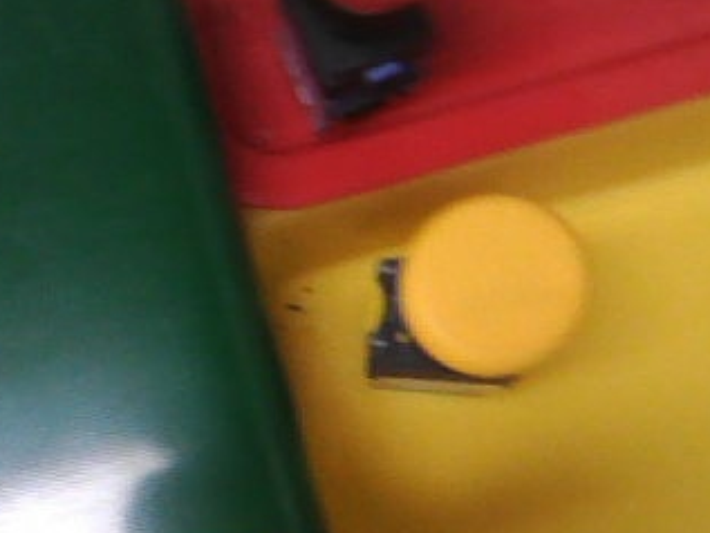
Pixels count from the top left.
**To look directly at the yellow button at pixel (493, 274), should a person sharing the camera's viewpoint turn right or left?**
right

**If a hook dragged the yellow button at pixel (493, 274) horizontally until it lined up with the picture's centre, would it move left or right?**
left

**Would a gripper entering from the left border of the photo reach the red tray at pixel (587, 16) sooner than one entering from the right border?**
no

